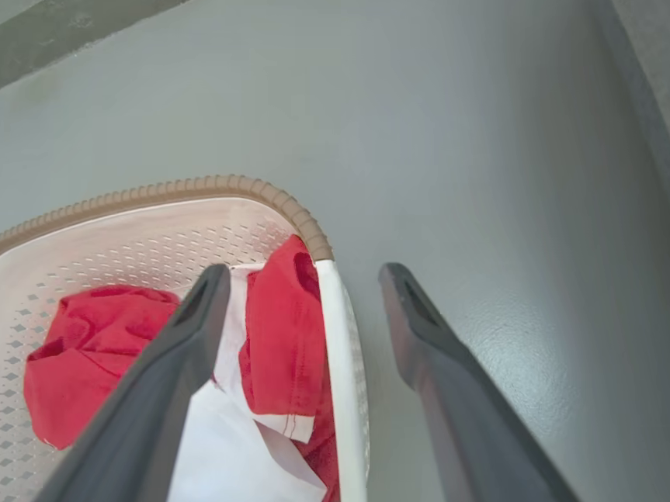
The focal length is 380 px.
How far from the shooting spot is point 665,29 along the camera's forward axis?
7.89 inches

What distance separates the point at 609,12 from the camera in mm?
233

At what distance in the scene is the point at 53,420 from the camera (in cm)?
19.5

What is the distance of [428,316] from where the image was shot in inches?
3.65

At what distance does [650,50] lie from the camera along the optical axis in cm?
20.9

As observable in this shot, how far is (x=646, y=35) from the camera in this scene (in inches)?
8.28

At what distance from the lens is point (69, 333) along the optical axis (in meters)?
0.21
